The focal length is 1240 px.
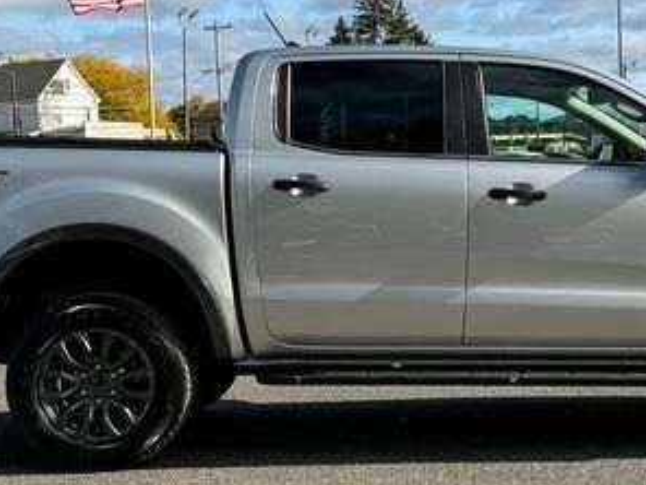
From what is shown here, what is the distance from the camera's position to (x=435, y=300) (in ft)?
19.1

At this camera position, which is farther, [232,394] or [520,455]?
[232,394]

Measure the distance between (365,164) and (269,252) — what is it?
0.61 meters

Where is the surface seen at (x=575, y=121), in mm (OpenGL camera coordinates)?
(1219, 587, -5953)

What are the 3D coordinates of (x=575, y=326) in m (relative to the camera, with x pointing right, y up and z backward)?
(1.20, -0.40, -5.82)

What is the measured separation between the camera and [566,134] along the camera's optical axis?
596 centimetres

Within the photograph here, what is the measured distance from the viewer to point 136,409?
5.93 m

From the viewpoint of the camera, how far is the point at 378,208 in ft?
19.0

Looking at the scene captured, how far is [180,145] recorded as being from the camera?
5943 mm

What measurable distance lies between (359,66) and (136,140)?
1131 millimetres

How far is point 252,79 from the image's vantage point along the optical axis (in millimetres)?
6078

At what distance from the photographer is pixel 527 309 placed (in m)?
5.80

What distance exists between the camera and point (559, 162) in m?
5.84

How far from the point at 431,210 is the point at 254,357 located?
110cm

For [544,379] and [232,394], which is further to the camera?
[232,394]

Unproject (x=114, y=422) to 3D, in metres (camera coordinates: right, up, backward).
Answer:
(-0.98, -0.85, -5.92)

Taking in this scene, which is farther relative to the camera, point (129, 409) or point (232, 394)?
point (232, 394)

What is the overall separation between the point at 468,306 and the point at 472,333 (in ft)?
0.44

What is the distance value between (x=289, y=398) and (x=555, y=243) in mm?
2636

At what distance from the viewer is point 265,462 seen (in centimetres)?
611

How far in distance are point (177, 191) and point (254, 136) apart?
1.47 feet
